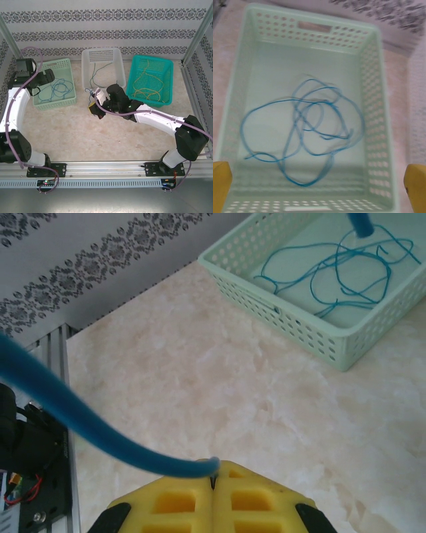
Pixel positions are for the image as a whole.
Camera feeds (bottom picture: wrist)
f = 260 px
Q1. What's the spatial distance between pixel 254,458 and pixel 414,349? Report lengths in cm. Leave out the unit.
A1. 21.1

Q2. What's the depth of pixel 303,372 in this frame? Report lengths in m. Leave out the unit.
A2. 0.315

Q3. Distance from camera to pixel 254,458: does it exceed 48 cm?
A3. Nope

